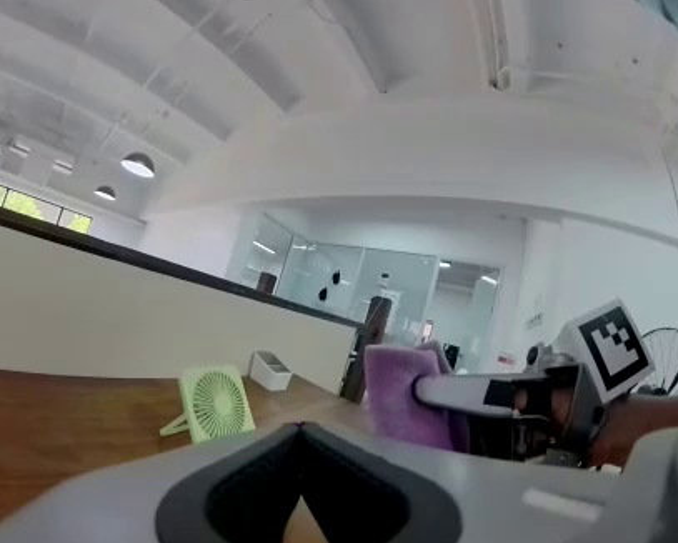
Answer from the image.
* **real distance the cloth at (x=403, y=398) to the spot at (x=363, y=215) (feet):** 13
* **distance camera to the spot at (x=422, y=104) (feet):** 8
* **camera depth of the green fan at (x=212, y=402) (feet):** 1
